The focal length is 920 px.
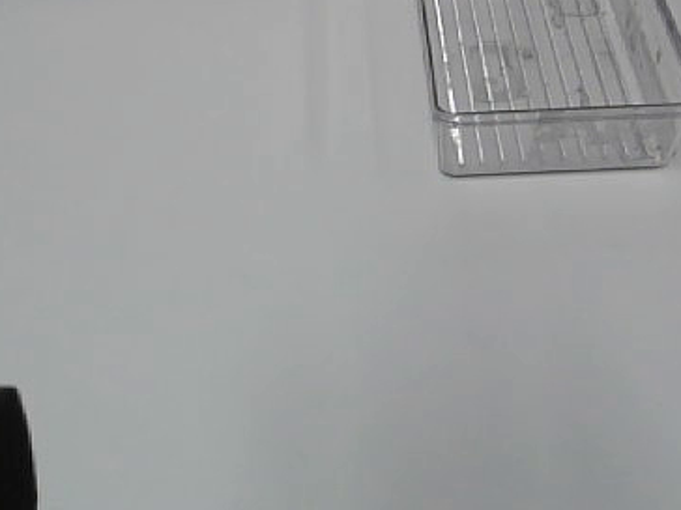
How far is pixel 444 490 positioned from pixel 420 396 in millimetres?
42

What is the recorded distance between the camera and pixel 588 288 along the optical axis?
16.95 inches

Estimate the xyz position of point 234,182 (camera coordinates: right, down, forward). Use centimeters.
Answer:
(-5.5, -3.8, 48.0)

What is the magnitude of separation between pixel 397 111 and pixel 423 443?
0.655ft

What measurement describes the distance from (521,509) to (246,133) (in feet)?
0.80

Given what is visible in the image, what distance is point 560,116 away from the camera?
0.44 metres

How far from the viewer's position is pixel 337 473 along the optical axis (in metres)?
0.38

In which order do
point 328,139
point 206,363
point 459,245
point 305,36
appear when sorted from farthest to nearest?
point 305,36 → point 328,139 → point 459,245 → point 206,363

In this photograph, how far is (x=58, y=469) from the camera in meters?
0.39

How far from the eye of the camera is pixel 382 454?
384mm

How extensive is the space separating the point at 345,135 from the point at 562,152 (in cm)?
11.6

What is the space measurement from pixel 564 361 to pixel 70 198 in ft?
0.84

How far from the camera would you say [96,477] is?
0.38 m

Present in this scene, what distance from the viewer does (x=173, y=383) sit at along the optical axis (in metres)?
0.41

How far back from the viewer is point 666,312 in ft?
1.38

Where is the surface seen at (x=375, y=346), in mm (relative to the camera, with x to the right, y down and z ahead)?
(16, 41, 416)

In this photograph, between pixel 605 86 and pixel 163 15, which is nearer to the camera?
pixel 605 86

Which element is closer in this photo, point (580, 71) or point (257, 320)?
point (257, 320)

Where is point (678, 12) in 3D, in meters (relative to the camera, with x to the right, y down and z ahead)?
(0.208, -0.150, 0.554)

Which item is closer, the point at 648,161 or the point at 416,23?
the point at 648,161

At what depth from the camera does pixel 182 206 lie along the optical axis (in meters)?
0.47

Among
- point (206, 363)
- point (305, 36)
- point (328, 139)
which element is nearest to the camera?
point (206, 363)

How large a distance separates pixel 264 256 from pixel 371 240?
0.172 ft
